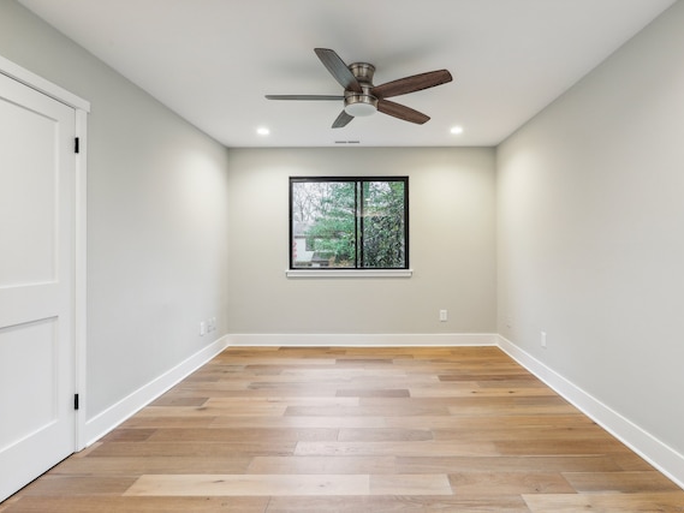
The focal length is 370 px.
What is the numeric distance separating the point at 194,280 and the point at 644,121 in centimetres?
371

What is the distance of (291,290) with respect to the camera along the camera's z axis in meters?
4.51

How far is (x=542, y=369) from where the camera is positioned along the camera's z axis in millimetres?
3217

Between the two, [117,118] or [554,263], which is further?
[554,263]

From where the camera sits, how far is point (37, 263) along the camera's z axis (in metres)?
1.97

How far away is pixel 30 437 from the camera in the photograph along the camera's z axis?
1.93 meters

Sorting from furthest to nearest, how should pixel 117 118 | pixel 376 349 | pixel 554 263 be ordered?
1. pixel 376 349
2. pixel 554 263
3. pixel 117 118

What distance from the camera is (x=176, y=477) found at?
1946mm

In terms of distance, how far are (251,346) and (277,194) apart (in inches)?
73.2

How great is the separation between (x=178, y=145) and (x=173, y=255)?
990 millimetres

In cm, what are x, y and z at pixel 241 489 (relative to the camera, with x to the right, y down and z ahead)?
(-49, 114, 183)

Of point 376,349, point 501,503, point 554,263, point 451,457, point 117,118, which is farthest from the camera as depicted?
point 376,349

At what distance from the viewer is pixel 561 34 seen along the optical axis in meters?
2.06

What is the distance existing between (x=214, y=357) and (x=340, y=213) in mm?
2179

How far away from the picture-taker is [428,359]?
388 centimetres

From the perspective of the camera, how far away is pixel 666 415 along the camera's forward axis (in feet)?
6.16

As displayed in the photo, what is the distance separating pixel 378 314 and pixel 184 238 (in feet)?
7.51

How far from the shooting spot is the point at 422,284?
442 cm

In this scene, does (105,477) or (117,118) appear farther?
(117,118)

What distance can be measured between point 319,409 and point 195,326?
1708 millimetres

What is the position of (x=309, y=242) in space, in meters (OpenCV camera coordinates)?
(-0.39, -0.18, 4.58)

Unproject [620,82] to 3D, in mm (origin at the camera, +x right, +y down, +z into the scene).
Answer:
(1694, -1058, 2194)

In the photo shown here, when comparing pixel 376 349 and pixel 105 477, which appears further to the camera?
pixel 376 349
